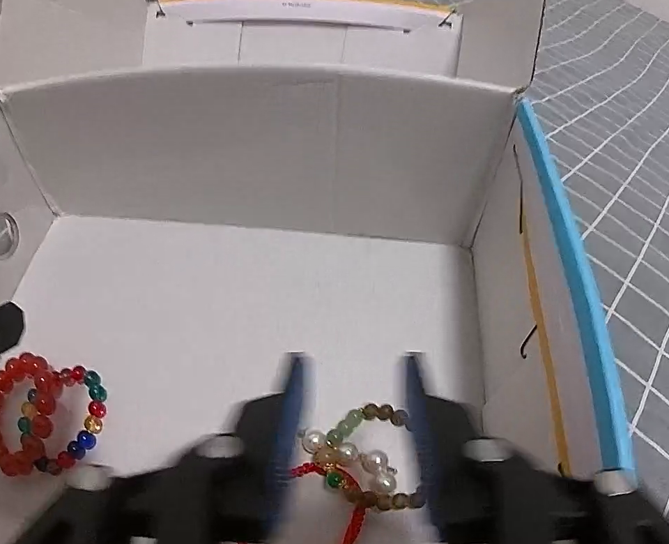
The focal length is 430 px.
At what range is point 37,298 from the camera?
0.257 meters

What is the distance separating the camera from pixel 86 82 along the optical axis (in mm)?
207

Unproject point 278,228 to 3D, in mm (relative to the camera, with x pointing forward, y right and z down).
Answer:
(292, -38, -30)

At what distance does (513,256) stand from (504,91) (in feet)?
0.276

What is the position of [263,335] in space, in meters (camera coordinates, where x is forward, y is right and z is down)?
(0.244, -0.041, 0.037)

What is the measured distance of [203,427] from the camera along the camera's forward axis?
21.0cm

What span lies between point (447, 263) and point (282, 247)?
4.29 inches

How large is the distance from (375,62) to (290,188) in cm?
22.3

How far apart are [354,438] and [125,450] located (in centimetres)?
12.5

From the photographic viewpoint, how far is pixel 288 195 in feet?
0.873

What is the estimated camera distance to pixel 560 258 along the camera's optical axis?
0.451 feet

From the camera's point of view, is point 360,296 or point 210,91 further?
point 360,296

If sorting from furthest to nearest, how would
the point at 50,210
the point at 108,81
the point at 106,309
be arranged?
1. the point at 50,210
2. the point at 106,309
3. the point at 108,81

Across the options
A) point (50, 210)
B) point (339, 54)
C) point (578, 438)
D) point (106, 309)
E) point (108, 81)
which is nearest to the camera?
point (578, 438)

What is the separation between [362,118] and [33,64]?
26.0 centimetres

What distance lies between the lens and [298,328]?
0.812 ft

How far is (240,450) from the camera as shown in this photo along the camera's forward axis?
78mm

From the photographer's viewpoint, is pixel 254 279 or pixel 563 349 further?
pixel 254 279

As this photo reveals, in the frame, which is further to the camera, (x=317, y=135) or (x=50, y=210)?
(x=50, y=210)

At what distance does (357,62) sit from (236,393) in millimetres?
340

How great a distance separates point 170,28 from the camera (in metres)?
0.398

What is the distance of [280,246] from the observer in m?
0.284

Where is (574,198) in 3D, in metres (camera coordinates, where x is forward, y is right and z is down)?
(0.340, 0.216, -0.066)
